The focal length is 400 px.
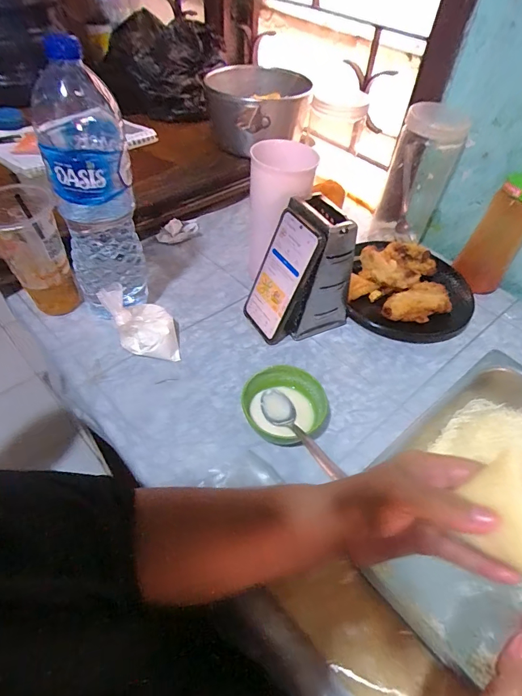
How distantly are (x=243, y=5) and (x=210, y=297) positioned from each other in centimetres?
73.8

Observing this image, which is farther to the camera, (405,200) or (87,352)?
(405,200)

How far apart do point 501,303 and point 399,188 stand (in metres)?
0.256

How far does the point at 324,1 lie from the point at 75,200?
2.008 ft

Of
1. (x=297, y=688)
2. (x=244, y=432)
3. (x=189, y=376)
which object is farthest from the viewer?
(x=189, y=376)

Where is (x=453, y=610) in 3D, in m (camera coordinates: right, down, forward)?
(0.172, 0.235, 0.361)

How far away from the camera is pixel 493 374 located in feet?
1.548

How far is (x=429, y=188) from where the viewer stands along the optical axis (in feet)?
2.193

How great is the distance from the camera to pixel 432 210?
702mm

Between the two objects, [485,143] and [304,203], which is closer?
[304,203]

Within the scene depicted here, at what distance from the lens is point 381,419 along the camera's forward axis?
0.492 metres

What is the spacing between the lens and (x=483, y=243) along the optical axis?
624mm

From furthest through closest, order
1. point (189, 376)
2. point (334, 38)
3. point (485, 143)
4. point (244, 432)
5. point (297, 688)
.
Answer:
point (334, 38) → point (485, 143) → point (189, 376) → point (244, 432) → point (297, 688)

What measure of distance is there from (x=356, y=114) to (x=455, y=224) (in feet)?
0.832

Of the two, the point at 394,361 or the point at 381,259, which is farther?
the point at 381,259

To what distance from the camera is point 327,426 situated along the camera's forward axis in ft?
1.580

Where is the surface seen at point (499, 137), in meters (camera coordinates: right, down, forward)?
(0.348, -0.307, 0.588)

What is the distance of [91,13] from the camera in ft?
3.694

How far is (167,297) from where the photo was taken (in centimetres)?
61.2

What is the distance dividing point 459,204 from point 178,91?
60.3 centimetres

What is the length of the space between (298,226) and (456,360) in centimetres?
29.1

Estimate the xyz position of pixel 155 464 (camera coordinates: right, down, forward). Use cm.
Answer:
(-11.4, 12.5, 43.3)

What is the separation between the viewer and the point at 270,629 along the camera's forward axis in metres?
0.334
